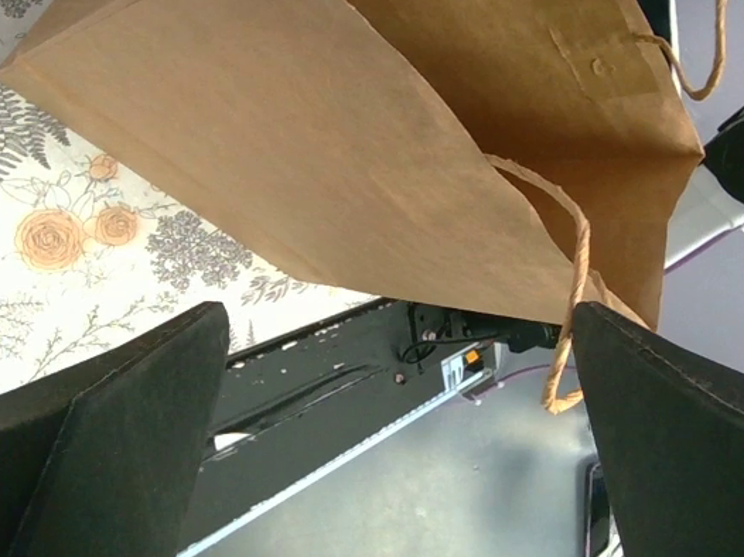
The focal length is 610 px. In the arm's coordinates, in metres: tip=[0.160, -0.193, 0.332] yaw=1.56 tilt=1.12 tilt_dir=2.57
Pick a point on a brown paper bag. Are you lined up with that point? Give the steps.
Brown paper bag: at (314, 40)
Where the gripper would land, going straight down: (16, 257)
Gap right in the picture ≈ 0.007 m
Gap up in the picture ≈ 0.076 m
Picture right, in the arm's axes = (cos(yaw), sin(yaw)) = (cos(1.56), sin(1.56)) = (0.011, 1.000)
Picture up, in the arm's axes = (-sin(yaw), cos(yaw)) = (-1.000, 0.011)
Move = gap right × picture right + gap up × picture up = 0.007 × (0.011, 1.000) + 0.076 × (-1.000, 0.011) = (-0.076, 0.008) m
New position = tip + move = (0.160, -0.193) + (-0.076, 0.008) = (0.084, -0.185) m
Distance to move = √((-0.076)² + 0.008²) = 0.076 m
Lined up (within 0.02 m)? 0.076 ≥ 0.02, so no
